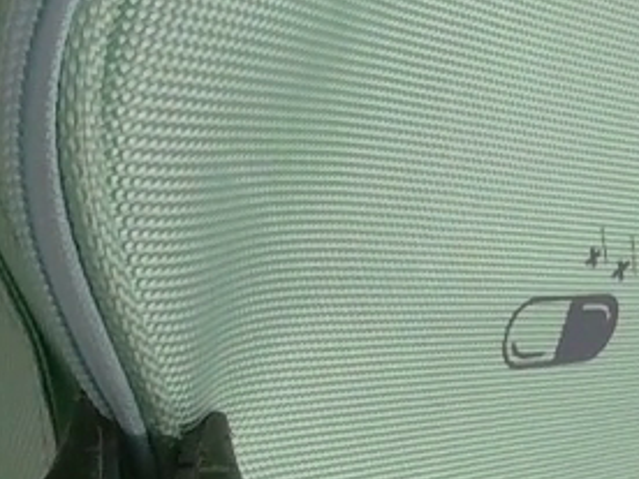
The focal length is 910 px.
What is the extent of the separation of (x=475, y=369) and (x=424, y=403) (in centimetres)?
1.6

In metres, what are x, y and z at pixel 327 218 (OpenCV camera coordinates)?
(0.001, -0.003, 0.150)

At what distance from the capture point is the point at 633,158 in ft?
0.699

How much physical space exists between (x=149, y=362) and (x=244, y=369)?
2.1cm

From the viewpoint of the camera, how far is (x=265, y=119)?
0.438 ft

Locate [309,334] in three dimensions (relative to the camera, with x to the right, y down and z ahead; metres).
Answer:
(-0.002, 0.016, 0.150)

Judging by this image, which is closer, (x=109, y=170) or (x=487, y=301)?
(x=109, y=170)

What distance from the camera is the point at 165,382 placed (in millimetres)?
123

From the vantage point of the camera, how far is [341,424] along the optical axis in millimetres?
159

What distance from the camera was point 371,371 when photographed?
0.163m

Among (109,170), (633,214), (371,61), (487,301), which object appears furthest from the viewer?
(633,214)

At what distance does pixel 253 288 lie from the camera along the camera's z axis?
5.41 inches

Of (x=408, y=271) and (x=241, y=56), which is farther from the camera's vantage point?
(x=408, y=271)

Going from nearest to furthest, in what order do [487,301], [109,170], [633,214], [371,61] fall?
1. [109,170]
2. [371,61]
3. [487,301]
4. [633,214]

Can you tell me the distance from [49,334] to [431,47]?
0.083 m

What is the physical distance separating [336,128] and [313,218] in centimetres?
1.5

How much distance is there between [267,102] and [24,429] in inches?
2.75

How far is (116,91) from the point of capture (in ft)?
0.366

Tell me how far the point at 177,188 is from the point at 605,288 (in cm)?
12.6

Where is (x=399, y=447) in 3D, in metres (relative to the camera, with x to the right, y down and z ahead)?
(0.015, 0.039, 0.171)

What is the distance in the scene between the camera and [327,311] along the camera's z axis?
152 mm

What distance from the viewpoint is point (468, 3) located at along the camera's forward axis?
0.167 meters
